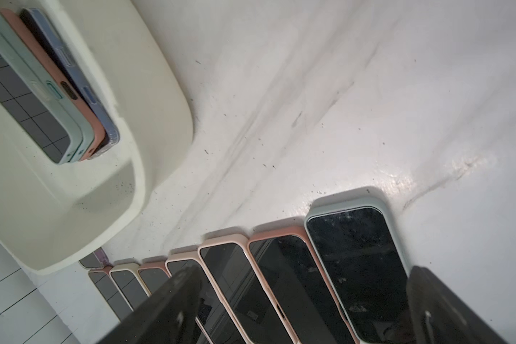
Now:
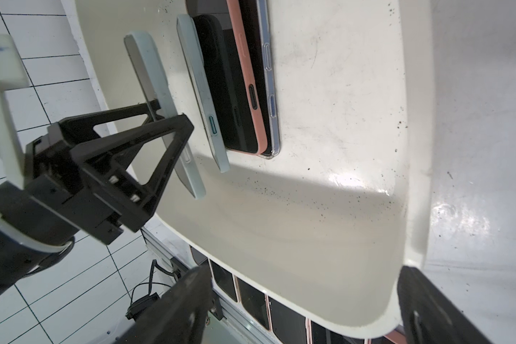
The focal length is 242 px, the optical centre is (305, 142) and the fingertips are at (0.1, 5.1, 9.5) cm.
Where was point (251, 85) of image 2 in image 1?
[63, 82]
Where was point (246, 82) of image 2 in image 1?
[57, 79]
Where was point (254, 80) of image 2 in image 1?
[65, 78]
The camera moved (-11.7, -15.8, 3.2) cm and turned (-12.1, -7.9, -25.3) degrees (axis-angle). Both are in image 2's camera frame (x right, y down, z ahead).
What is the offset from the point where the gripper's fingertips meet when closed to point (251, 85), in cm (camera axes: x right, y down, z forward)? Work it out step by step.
In image 1: (63, 82)
Lens distortion: small
Without the rotation = (63, 82) rotated by (12.1, 7.9, 25.3) degrees = (156, -59)
Disparity in y = -59 − 85 = -144 px
Pixels from centre = -59 − 142 = -201 px
Depth = (focal length × move down − pixels from centre × move ahead) ÷ disparity = (242 × (-15.8) − (-201) × 3.2) ÷ (-144) = (-3823.6 − (-643.2)) ÷ (-144) = -3180.4 ÷ (-144) = 22.1 cm
Right of the camera ≈ -4.9 cm
Down from the camera ≈ -4.8 cm
From the fingertips = (right, down, depth) − fingertips = (-4.9, -4.8, 22.1) − (0.1, 5.1, 9.5) = (-5.0, -9.9, 12.6) cm
Would closing now pinch that exact spot? no
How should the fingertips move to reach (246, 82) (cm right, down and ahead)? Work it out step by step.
In image 1: (57, 79)
Lens distortion: small
Without the rotation = (57, 79) rotated by (12.1, 7.9, 25.3) degrees = (151, -64)
Disparity in y = -64 − 82 = -146 px
Pixels from centre = -64 − 142 = -206 px
Depth = (focal length × move down − pixels from centre × move ahead) ÷ disparity = (242 × (-15.8) − (-206) × 3.2) ÷ (-146) = (-3823.6 − (-659.2)) ÷ (-146) = -3164.4 ÷ (-146) = 21.7 cm
Right of the camera ≈ -5.2 cm
Down from the camera ≈ -5.0 cm
From the fingertips = (right, down, depth) − fingertips = (-5.2, -5.0, 21.7) − (0.1, 5.1, 9.5) = (-5.3, -10.1, 12.2) cm
Would closing now pinch that exact spot? no
